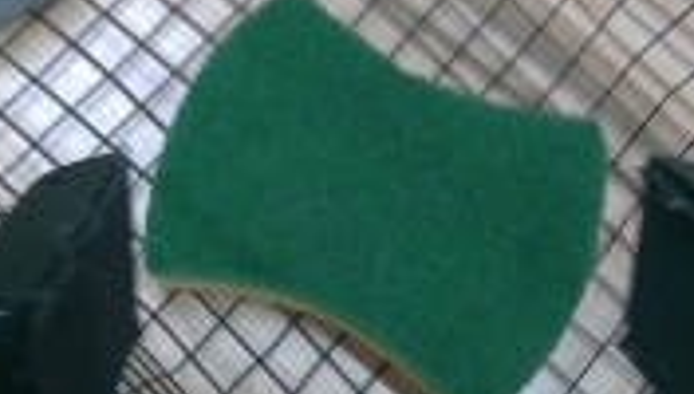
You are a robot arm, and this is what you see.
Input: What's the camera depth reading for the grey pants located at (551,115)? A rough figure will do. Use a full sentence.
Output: I can't find the grey pants in this picture.
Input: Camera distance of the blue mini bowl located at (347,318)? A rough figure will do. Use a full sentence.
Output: The camera can't see the blue mini bowl from here.
